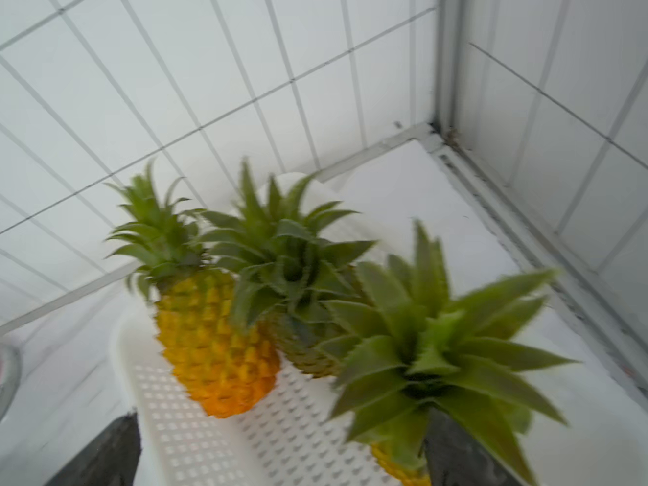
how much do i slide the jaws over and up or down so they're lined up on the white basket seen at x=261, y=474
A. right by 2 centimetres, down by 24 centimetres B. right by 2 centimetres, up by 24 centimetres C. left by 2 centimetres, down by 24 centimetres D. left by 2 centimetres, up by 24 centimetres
C

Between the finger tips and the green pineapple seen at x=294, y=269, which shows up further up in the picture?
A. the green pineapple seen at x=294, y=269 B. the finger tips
A

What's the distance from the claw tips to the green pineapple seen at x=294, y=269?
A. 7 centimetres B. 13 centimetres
B

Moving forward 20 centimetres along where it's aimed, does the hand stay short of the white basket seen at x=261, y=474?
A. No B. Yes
A

